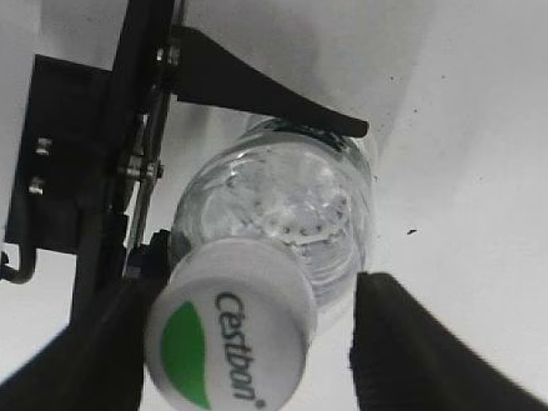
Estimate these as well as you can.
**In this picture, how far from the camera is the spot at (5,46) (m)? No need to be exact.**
0.12

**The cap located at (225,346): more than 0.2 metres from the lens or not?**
No

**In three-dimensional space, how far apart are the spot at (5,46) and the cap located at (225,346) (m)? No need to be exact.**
0.07

